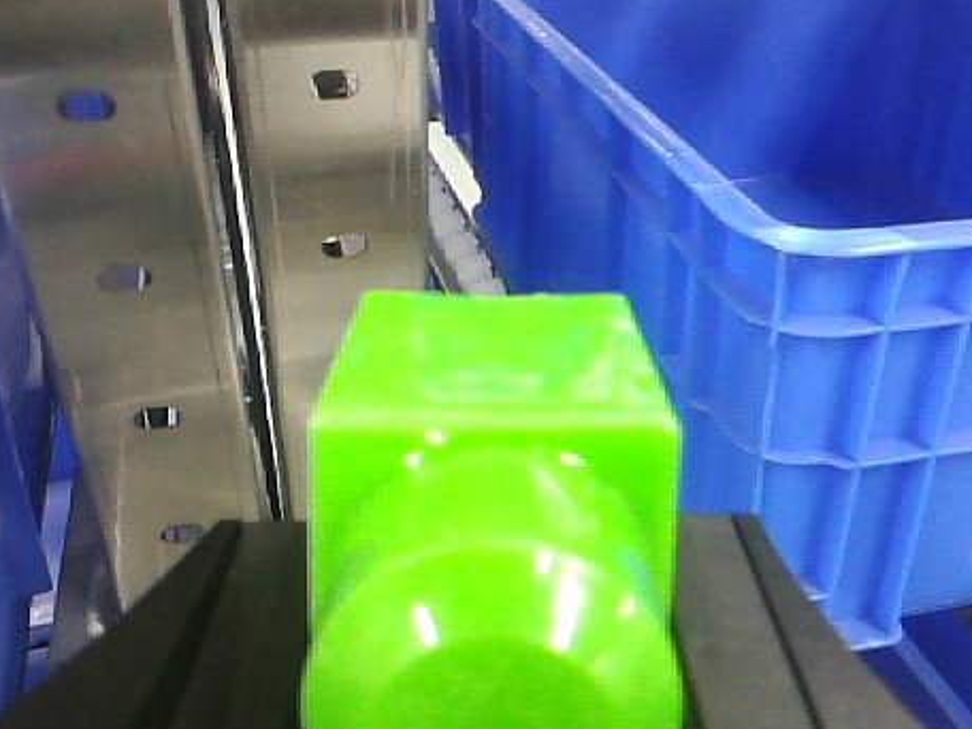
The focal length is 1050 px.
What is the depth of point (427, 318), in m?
0.113
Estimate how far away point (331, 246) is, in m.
0.297
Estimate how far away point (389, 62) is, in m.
0.266
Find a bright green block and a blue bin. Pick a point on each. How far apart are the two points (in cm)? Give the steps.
Bright green block: at (495, 681), depth ≈ 8.1 cm
Blue bin: at (872, 201), depth ≈ 74.0 cm
Difference across the image ≈ 29.9 cm
Depth difference = 74.0 - 8.1 = 65.9 cm
Straight-line distance = sqrt(difference across the image^2 + depth difference^2) = sqrt(29.9^2 + 65.9^2) = 72.4 cm
